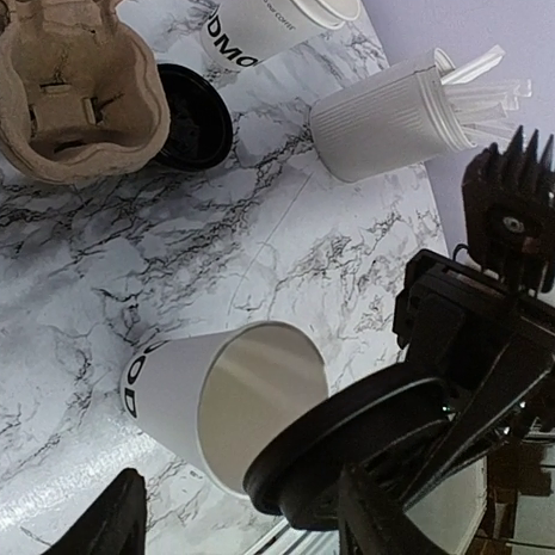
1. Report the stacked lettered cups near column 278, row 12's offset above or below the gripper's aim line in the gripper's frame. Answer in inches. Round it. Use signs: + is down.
-6
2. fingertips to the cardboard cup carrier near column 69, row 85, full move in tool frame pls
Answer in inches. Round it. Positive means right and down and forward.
(-4, -4, 8)
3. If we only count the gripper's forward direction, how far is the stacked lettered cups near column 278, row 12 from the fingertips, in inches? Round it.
10
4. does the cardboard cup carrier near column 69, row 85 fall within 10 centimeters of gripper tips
nope
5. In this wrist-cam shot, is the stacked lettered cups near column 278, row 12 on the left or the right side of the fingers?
right
